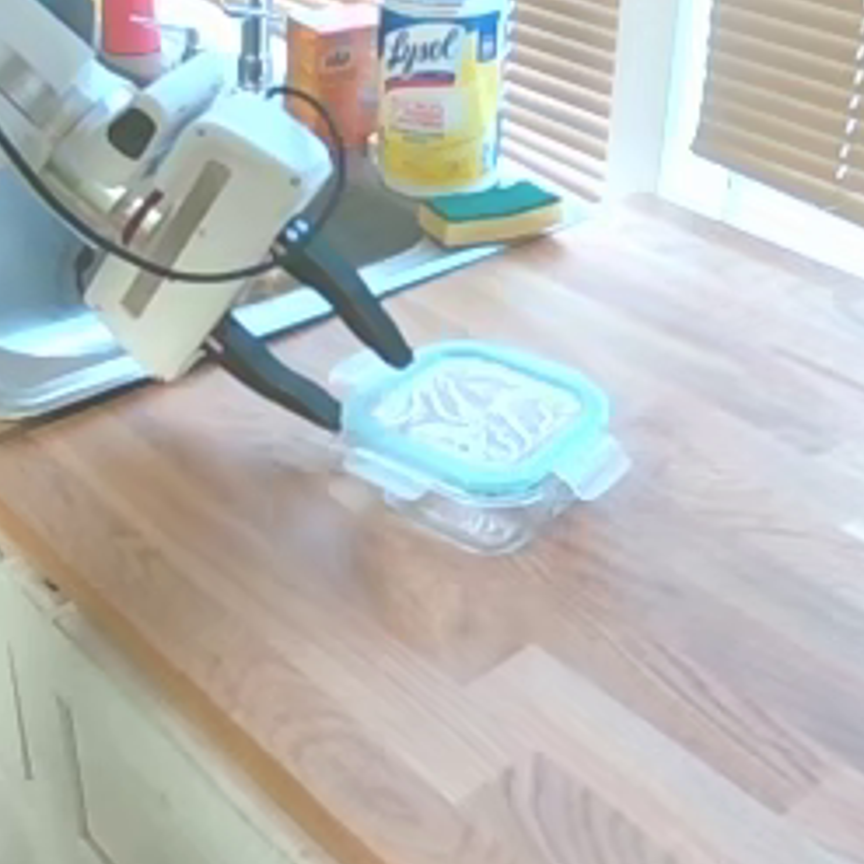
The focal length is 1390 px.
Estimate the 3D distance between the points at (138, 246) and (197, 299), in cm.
4.5
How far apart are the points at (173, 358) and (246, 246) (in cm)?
11.2
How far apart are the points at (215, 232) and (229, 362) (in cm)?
9.4
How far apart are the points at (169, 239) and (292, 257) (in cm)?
7.9
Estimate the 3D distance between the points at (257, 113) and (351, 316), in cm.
12.2
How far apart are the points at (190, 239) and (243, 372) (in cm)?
9.3
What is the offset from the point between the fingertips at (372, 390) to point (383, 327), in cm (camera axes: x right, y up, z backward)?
0.6, 3.6, 3.6
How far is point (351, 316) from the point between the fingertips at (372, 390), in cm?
5.8
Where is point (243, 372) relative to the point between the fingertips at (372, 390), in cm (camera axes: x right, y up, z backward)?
-7.8, 1.0, -2.5
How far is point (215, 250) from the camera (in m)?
0.783
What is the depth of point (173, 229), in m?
0.793
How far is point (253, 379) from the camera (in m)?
0.834
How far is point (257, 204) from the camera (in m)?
0.751
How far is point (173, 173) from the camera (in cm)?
75.8
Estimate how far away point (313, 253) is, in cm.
76.5
